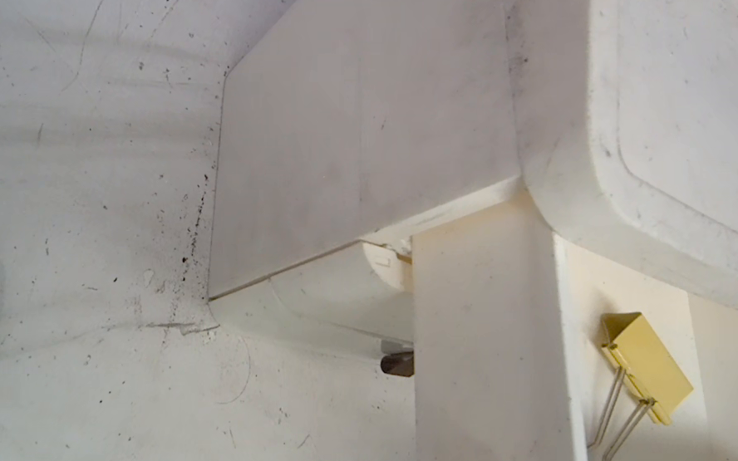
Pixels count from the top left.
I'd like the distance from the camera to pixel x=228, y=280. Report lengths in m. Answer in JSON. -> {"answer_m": 0.34}
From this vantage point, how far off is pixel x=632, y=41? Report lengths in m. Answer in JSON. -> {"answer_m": 0.25}
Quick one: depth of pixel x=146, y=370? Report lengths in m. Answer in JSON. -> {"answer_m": 0.32}
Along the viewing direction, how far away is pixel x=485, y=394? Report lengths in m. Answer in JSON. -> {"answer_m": 0.22}
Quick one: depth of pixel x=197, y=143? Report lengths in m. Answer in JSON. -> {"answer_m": 0.39}
